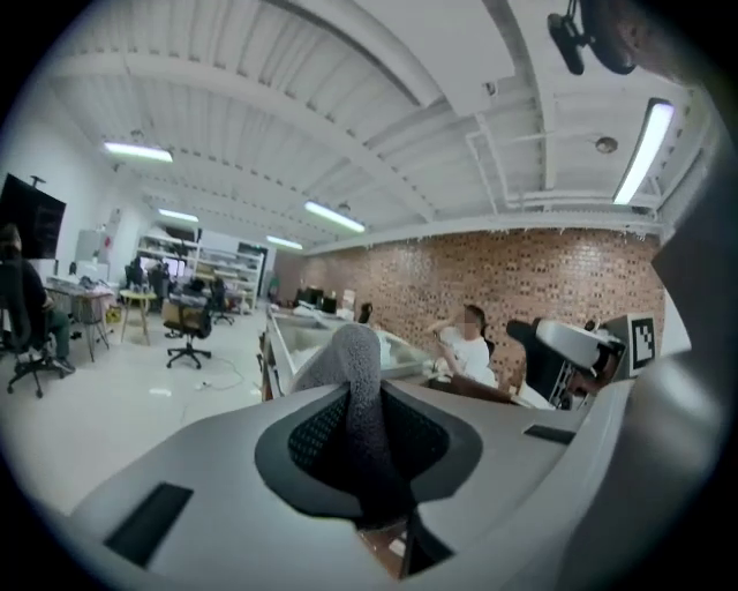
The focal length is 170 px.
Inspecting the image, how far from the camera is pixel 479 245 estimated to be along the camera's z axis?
224.6 cm

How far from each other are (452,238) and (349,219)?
1752 mm

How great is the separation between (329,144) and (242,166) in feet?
5.872

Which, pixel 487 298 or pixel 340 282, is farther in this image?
pixel 340 282

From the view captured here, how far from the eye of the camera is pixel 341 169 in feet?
7.036

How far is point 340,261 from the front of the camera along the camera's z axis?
460.1cm

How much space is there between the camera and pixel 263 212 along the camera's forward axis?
12.648 feet

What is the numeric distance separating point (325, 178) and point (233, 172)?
1672 millimetres

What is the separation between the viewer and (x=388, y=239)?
11.507 ft

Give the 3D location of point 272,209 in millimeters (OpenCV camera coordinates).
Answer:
(-2303, -2028, 3730)

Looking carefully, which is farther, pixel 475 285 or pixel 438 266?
pixel 438 266

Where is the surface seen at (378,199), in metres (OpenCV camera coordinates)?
(0.212, -1.622, 2.813)

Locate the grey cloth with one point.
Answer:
[352,381]

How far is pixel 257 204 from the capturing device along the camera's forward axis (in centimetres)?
350.4

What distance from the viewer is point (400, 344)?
0.652m

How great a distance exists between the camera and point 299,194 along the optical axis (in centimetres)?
293.0

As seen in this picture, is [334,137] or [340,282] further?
[340,282]

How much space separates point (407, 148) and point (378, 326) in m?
2.888
